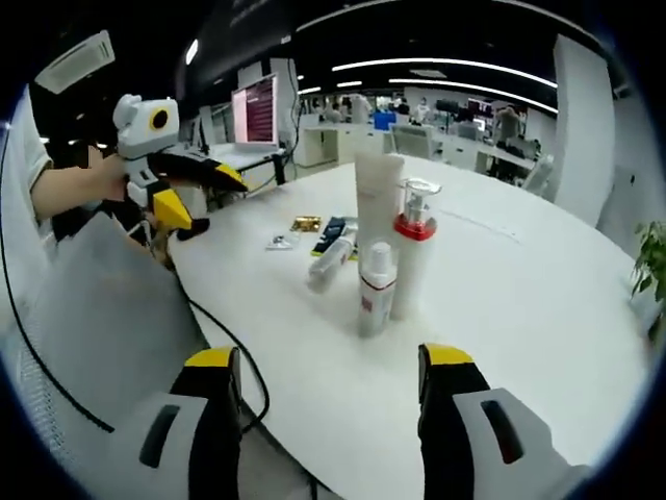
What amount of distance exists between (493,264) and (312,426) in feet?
1.294

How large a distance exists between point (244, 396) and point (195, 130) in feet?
5.573

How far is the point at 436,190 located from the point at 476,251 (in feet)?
0.902

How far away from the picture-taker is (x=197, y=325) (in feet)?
0.927

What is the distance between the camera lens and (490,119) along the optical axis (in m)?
3.143

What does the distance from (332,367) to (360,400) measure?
51 millimetres

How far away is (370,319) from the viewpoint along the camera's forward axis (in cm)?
23.0

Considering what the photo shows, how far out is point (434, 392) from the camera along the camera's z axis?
0.216ft

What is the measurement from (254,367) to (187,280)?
0.235 meters

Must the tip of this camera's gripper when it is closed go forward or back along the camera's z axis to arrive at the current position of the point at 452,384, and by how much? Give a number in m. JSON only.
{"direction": "back", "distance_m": 0.064}

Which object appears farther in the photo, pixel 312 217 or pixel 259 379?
pixel 312 217

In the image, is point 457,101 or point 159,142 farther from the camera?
point 457,101

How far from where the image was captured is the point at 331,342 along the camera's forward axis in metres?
0.248

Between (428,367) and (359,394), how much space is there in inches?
5.79

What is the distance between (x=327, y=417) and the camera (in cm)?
17.2

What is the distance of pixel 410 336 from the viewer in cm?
24.2

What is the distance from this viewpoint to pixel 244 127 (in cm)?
67.8

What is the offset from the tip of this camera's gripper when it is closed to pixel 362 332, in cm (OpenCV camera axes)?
(3.0, 4.4, 12.8)

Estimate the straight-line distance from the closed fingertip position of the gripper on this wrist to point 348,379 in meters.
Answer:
0.113

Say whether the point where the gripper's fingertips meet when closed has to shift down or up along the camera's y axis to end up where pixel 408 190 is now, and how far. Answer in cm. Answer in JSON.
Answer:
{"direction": "up", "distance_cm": 11.3}

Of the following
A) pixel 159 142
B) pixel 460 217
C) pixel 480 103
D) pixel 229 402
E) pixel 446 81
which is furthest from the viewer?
pixel 446 81

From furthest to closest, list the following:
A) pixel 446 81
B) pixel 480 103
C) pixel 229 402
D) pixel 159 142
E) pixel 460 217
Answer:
pixel 446 81 → pixel 480 103 → pixel 460 217 → pixel 159 142 → pixel 229 402

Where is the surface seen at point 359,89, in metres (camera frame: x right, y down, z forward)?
(0.826, -4.398, 4.770)

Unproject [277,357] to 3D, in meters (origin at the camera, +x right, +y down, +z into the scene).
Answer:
(-0.060, 0.124, 0.231)

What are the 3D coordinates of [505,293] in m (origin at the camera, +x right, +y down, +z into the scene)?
(0.288, 0.069, 0.272)

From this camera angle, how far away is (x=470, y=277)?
1.022ft

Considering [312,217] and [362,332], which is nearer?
[362,332]
